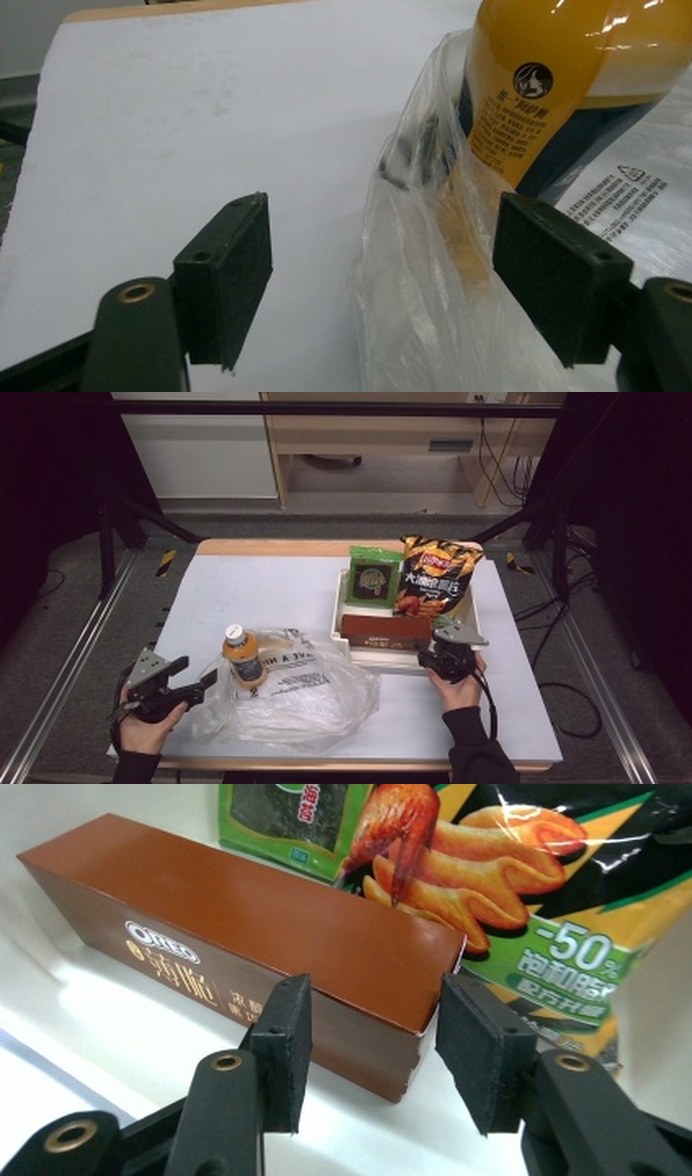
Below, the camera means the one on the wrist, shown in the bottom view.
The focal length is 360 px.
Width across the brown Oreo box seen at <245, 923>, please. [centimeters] 6.7 centimeters
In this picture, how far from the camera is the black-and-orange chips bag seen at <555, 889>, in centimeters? 11.4 centimeters
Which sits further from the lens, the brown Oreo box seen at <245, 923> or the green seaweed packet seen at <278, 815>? the green seaweed packet
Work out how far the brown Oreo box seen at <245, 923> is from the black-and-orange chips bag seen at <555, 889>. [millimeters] 106 millimeters
